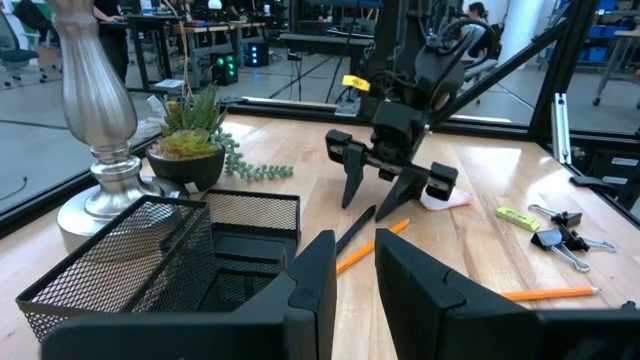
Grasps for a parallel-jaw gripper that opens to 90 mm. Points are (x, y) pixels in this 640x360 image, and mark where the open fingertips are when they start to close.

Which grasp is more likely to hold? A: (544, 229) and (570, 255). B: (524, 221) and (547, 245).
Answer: A

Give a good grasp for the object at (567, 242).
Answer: [[517, 238], [599, 247]]

